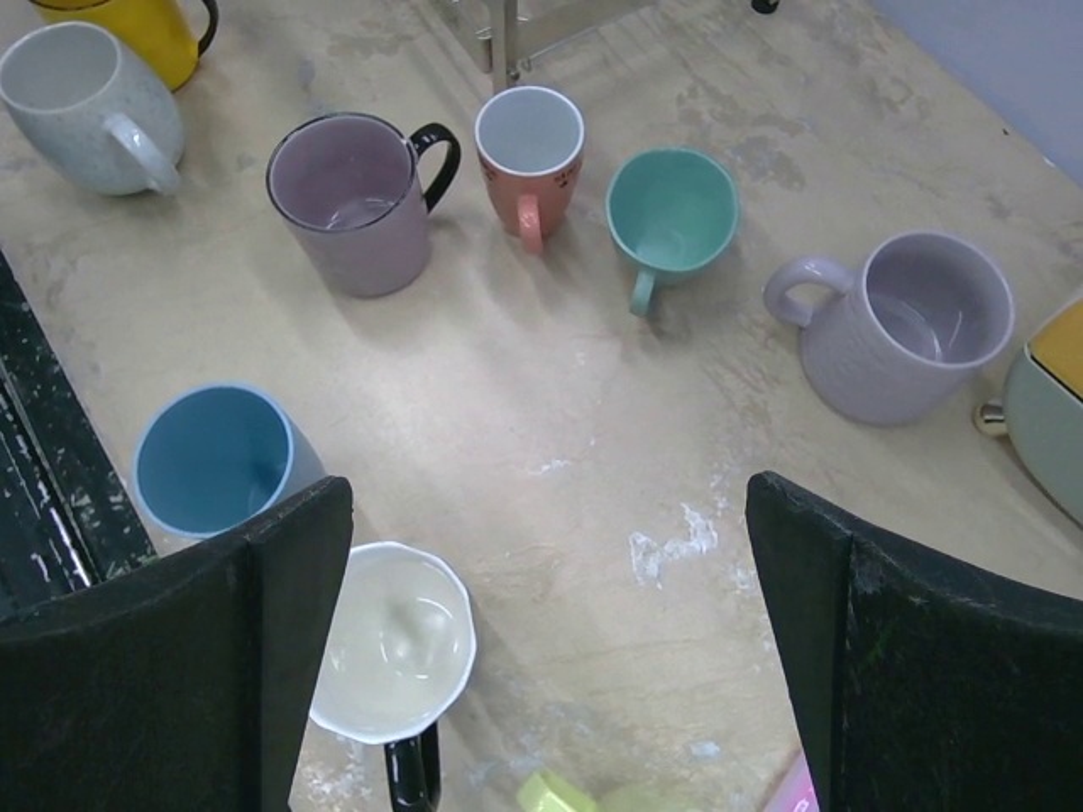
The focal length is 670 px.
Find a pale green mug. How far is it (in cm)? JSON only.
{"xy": [670, 202], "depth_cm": 46.6}
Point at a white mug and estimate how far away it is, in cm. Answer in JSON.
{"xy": [126, 142], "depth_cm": 41.7}
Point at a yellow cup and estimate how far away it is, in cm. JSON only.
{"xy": [148, 32], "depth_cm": 47.4}
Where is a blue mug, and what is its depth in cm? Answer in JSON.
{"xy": [220, 455], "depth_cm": 37.4}
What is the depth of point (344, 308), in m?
0.466
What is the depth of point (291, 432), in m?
0.326
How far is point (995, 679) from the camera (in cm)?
6.6
